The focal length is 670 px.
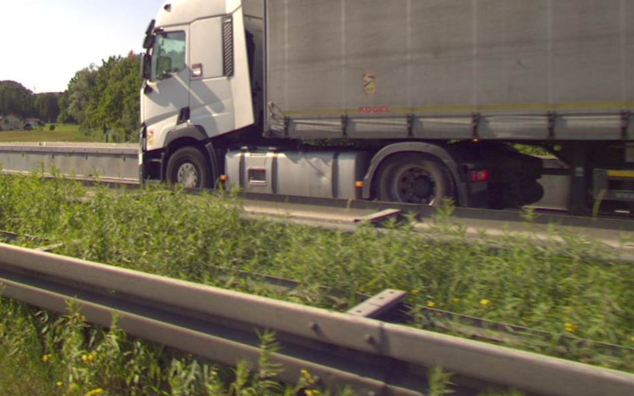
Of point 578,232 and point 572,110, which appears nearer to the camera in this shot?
point 578,232

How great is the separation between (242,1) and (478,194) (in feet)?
14.2

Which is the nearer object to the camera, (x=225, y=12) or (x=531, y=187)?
(x=531, y=187)

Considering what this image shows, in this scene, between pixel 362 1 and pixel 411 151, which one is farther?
pixel 411 151

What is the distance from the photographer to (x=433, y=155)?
891 centimetres

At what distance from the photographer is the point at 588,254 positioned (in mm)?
3164

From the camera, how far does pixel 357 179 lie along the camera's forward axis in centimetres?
901

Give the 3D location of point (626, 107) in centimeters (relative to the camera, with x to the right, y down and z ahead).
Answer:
(302, -90, 711)

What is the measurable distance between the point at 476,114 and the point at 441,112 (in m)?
0.38

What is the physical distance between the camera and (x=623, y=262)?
298cm

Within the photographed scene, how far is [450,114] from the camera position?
26.4ft

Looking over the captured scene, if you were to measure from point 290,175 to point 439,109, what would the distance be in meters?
2.29

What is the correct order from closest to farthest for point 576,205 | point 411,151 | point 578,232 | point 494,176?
point 578,232, point 576,205, point 494,176, point 411,151

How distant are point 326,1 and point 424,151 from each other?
2382mm

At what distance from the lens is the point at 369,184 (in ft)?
28.8

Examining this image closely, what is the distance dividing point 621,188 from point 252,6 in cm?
527

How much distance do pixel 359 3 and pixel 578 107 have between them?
2942 mm

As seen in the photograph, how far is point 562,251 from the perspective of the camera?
11.8 ft

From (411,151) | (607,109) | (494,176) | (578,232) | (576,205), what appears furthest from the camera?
(411,151)

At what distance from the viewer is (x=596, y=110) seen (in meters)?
7.24

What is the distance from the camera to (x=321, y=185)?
30.0 feet

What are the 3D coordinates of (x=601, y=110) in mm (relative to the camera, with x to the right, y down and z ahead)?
(2829, -883, 7211)

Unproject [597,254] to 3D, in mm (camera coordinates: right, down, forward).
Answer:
(1350, 254, 3589)
